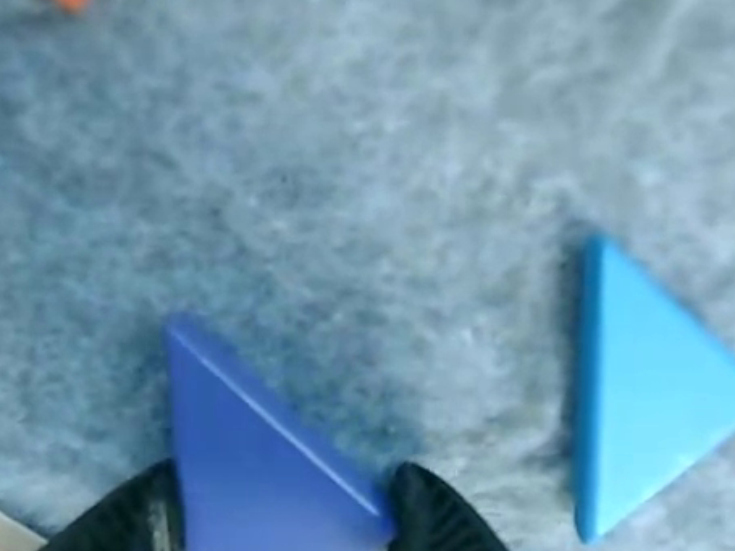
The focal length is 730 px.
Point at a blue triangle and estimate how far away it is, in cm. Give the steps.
Position in the image: (283, 516)
Edges: (183, 503), (376, 488)
Size in pixels = √((376 − 183)² + (503 − 488)²) = 194 px
True size ≈ 2.9 cm
Depth = focal length × true size ÷ size in pixels = 730 × 2.9 ÷ 194 = 10.9 cm
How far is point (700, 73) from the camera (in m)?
0.099
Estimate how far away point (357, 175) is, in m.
0.104
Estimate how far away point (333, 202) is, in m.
0.105
